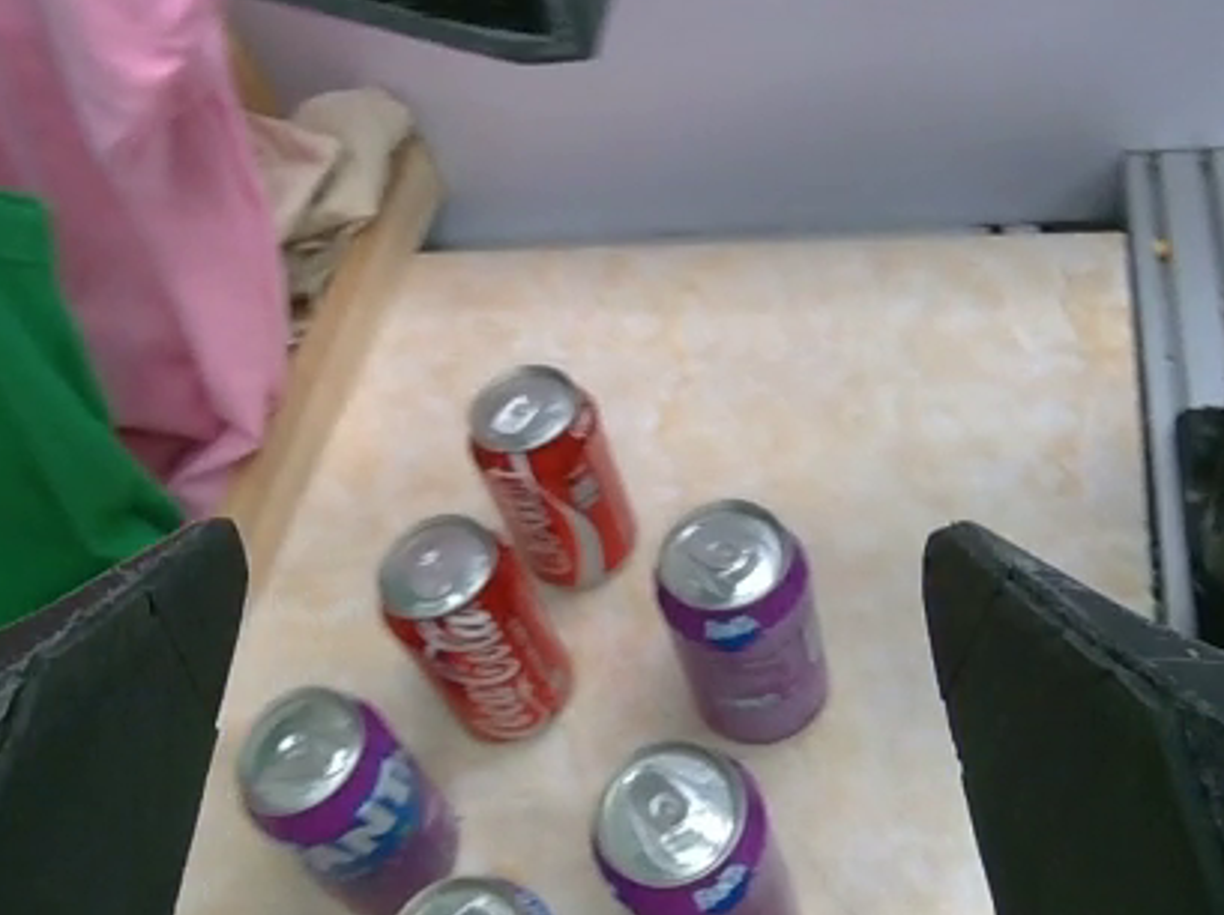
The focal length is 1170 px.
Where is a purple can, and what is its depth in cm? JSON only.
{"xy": [327, 775], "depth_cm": 45.2}
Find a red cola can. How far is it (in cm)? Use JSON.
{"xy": [540, 444], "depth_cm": 53.8}
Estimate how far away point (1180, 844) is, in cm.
8.5
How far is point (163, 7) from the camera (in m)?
0.469
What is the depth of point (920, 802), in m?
0.500
